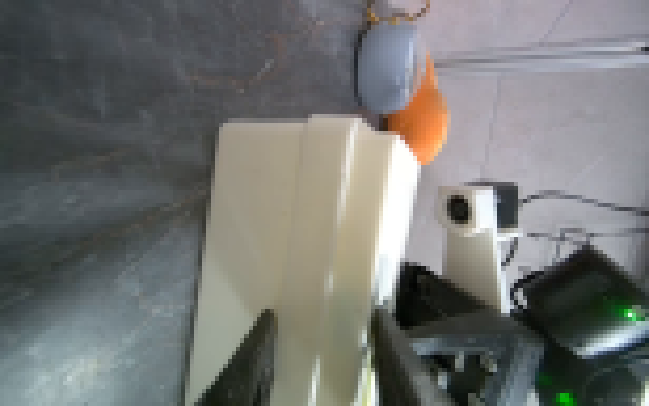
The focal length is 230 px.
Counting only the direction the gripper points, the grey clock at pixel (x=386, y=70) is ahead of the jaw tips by twenty centimetres.
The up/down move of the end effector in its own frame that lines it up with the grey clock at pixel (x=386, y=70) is nine centimetres up.
